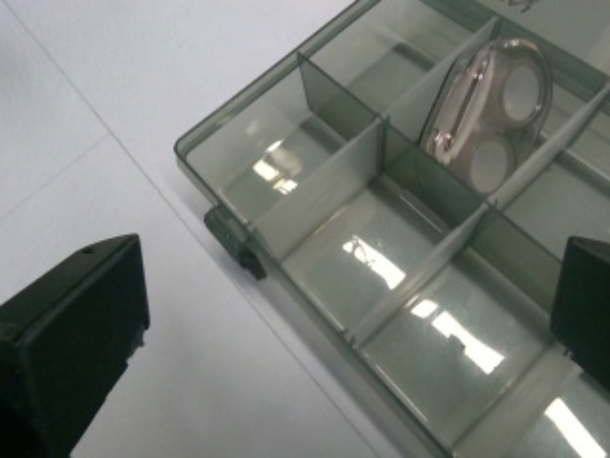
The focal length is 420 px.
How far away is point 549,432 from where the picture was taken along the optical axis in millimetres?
142

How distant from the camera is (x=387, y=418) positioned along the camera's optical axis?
15.1 cm

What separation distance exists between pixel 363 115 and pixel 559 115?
0.092 m

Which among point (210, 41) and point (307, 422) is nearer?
point (307, 422)

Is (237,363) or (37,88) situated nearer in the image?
(237,363)

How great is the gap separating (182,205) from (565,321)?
16.2 cm

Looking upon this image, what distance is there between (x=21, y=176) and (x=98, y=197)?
5.0cm

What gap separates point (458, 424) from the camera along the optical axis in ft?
0.482

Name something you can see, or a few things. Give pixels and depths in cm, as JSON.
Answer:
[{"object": "compartment box", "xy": [439, 287], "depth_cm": 16.4}]

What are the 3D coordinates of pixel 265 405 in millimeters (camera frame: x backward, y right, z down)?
(-160, -15, 68)

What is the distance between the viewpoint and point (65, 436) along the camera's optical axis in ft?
0.210

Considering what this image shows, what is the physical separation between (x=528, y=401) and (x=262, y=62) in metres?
0.198

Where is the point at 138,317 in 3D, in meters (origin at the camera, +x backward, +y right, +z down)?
(-0.088, -0.035, 0.019)

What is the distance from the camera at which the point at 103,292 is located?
74mm

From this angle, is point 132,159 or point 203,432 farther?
point 132,159

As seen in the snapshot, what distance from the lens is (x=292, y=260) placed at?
6.97 inches

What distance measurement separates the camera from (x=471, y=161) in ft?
0.495

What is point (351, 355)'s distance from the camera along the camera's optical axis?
0.122 meters
